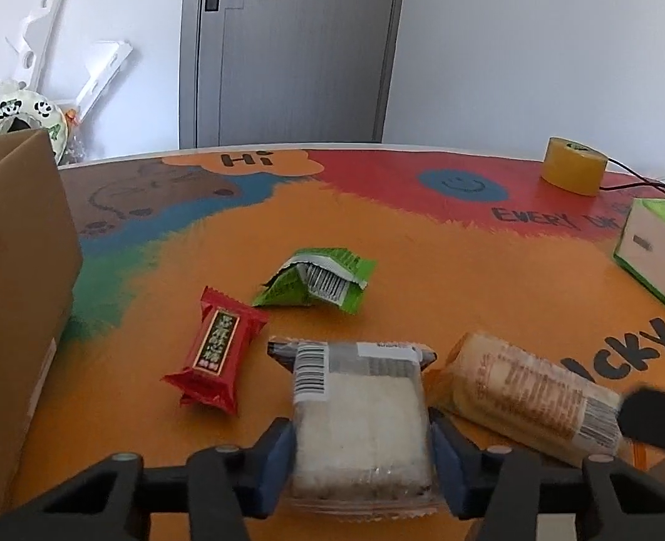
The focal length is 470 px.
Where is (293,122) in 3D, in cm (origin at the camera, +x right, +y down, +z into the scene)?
(-16.3, -61.0, 185.2)

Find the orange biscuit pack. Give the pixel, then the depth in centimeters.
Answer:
(532,395), 16.6 centimeters

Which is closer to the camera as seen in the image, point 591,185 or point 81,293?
point 81,293

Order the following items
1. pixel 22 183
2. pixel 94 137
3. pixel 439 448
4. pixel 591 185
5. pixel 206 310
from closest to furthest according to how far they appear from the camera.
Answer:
pixel 439 448 < pixel 22 183 < pixel 206 310 < pixel 591 185 < pixel 94 137

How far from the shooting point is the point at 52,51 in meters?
1.36

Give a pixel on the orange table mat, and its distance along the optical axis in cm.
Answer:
(494, 289), 28.0 cm

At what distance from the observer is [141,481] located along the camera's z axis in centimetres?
8.5

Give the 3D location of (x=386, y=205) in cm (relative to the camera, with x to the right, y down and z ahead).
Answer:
(4.3, -5.3, 37.7)

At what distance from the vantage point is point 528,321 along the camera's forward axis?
0.25 m

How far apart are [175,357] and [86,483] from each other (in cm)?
12.7

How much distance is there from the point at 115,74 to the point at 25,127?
16.08 inches

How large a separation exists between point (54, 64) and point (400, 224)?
1688 mm

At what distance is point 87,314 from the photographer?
0.22 m

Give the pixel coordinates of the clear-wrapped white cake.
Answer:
(360, 420)

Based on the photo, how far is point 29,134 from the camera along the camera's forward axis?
176mm

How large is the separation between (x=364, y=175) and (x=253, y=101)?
4.861 ft

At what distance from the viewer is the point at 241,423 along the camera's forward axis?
0.572 feet

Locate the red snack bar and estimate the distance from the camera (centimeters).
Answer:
[217,348], 18.4 centimeters

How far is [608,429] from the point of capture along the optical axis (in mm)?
152

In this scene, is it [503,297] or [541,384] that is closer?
[541,384]

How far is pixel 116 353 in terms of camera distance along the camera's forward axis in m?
0.20

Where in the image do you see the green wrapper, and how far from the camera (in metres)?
[316,278], 0.226 metres
